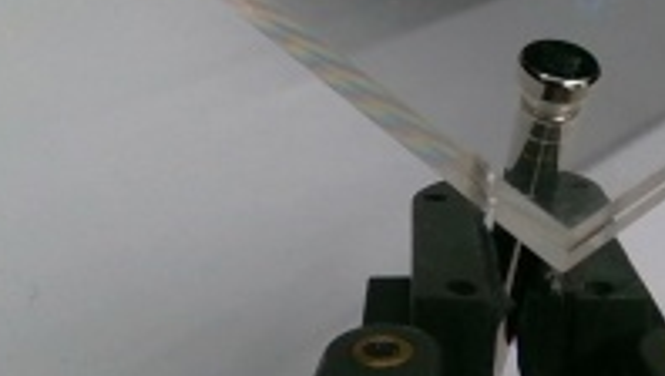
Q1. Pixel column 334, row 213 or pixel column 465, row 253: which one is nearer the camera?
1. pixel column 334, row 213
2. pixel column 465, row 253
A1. 2

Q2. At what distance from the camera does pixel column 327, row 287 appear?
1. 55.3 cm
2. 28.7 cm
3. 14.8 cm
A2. 3

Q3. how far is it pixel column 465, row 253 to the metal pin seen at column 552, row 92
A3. 2.2 cm.

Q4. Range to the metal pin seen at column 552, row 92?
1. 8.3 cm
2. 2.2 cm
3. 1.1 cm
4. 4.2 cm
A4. 1

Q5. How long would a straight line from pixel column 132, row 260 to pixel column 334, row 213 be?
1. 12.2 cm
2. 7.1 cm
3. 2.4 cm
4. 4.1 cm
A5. 4

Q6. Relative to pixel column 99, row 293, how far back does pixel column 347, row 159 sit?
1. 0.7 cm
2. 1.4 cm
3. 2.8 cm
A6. 3

